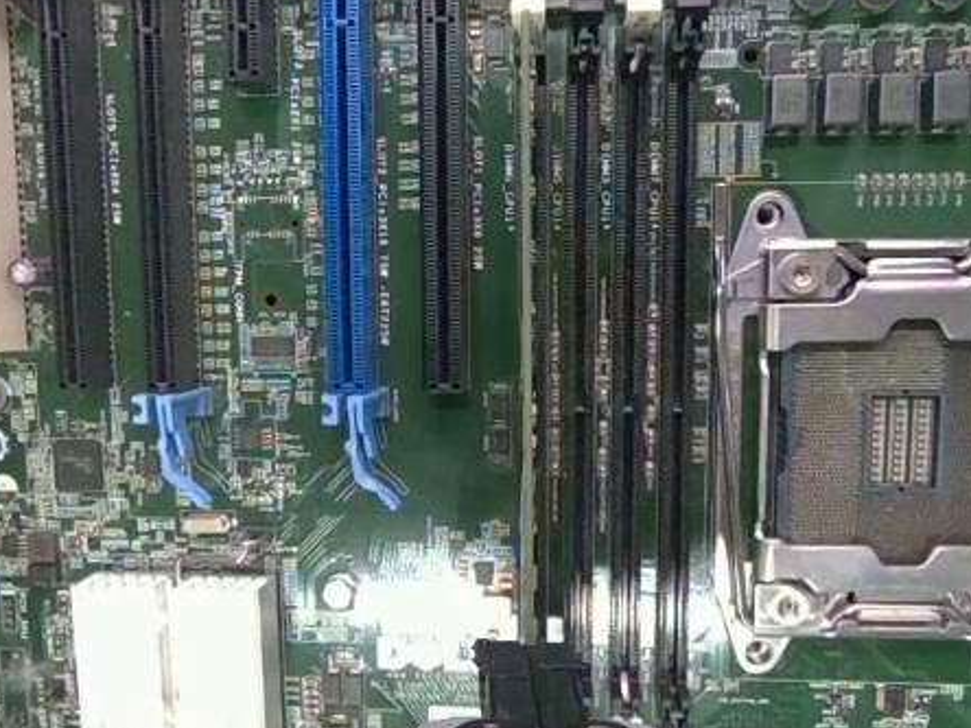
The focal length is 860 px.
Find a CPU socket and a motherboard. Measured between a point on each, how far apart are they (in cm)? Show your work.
CPU socket: at (910, 444), depth ≈ 18.0 cm
Motherboard: at (628, 265), depth ≈ 18.2 cm
Gap in the image plane ≈ 7.0 cm
Depth gap = 18.2 − 18.0 = 0.2 cm
Distance = √(gap in the image plane² + depth gap²) = √(7.0² + 0.2²) = 7.0 cm
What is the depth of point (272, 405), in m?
0.194
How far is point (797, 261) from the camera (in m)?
0.175
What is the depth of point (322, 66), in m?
0.178
